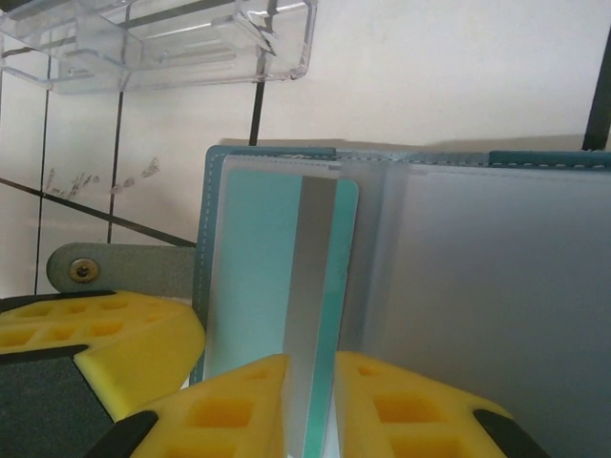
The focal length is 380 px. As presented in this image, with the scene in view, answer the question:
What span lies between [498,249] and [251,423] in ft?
0.196

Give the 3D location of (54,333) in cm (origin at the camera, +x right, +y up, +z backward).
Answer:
(-7.5, -3.0, -11.2)

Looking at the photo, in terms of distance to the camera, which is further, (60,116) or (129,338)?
(60,116)

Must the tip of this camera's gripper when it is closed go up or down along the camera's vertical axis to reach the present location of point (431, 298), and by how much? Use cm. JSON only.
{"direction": "up", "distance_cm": 1.9}

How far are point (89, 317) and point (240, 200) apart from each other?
0.061 meters

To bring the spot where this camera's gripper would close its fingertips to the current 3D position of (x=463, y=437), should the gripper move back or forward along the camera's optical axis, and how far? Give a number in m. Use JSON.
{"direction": "back", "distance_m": 0.037}

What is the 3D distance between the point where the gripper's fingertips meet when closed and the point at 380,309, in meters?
0.023

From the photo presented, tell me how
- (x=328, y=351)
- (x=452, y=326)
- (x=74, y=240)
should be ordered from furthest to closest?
(x=74, y=240) > (x=328, y=351) > (x=452, y=326)

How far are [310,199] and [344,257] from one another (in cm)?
2.0

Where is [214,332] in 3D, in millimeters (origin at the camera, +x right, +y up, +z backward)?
(-33, -37, -138)

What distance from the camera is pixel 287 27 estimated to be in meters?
0.126

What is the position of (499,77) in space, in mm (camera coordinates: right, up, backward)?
(46, 37, -88)

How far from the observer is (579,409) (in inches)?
2.81

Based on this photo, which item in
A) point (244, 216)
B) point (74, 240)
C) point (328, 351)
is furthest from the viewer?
point (74, 240)

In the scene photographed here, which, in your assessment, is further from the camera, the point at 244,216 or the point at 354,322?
the point at 244,216

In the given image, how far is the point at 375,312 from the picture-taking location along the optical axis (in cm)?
9.7

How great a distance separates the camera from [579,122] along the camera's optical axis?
7.9 cm

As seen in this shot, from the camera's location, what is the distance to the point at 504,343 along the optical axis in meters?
0.079

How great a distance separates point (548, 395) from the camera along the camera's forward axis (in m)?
0.074

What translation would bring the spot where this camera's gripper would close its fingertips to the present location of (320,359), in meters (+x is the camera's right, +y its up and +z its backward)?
(0.002, -0.002, -0.015)

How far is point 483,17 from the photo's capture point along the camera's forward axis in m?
0.090

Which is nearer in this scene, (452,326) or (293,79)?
(452,326)

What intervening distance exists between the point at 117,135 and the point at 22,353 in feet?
0.420

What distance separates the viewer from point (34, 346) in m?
0.104

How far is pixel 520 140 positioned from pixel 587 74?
17 millimetres

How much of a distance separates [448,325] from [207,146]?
0.113 meters

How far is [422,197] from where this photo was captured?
0.090 m
